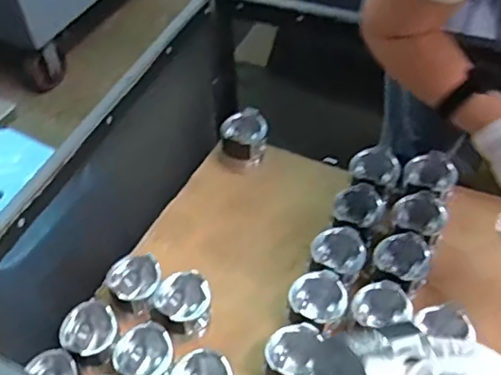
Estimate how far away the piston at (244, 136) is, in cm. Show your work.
Edges: (246, 108), (246, 165)
Actual size ≈ 10.8 cm
Size in the image = 165 - 108 = 57 px
Focal length ≈ 570 px
Distance = focal length · actual size / size in the image = 570 · 10.8 / 57 = 108.0 cm
